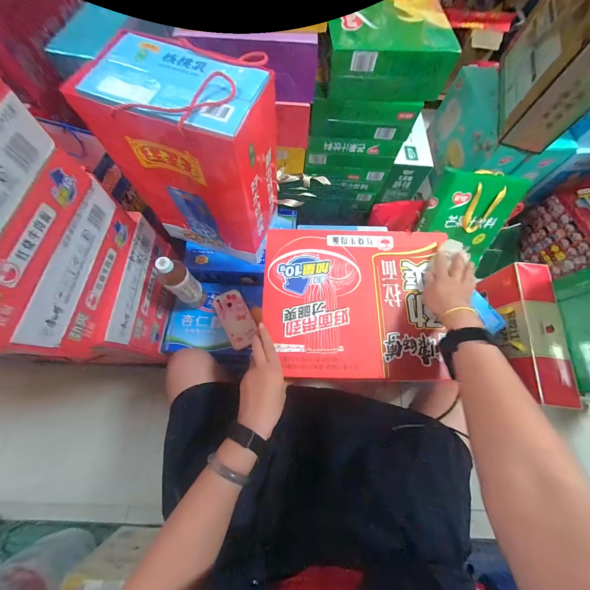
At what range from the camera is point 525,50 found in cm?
72.1

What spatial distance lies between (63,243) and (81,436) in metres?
1.172

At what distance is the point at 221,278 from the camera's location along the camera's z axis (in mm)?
739

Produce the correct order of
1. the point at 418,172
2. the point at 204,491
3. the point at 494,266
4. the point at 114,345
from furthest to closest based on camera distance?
the point at 494,266 → the point at 418,172 → the point at 114,345 → the point at 204,491

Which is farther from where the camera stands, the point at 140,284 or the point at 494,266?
the point at 494,266

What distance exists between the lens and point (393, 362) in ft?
1.463

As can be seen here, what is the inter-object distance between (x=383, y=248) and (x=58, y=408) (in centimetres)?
141.2

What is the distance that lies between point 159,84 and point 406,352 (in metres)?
0.589

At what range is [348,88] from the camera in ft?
1.804

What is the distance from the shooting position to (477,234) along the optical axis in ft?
2.921

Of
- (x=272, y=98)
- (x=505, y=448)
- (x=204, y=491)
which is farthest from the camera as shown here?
(x=272, y=98)

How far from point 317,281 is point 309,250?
0.070 metres

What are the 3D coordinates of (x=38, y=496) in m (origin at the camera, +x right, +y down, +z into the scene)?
(-1.017, 0.798, 0.987)

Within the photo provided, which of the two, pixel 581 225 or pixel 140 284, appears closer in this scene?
pixel 140 284

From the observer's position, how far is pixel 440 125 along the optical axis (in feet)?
3.204

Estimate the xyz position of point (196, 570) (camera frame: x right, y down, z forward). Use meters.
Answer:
(-0.112, 0.312, 0.282)

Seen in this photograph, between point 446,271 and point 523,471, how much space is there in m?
0.328

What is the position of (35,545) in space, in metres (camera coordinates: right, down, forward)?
(-0.726, 0.703, 0.697)

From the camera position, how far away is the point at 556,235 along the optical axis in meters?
0.933

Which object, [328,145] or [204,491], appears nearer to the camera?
[204,491]

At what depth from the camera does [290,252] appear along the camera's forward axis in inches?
20.34

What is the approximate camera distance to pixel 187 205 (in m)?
0.555

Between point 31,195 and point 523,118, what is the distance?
3.605 ft
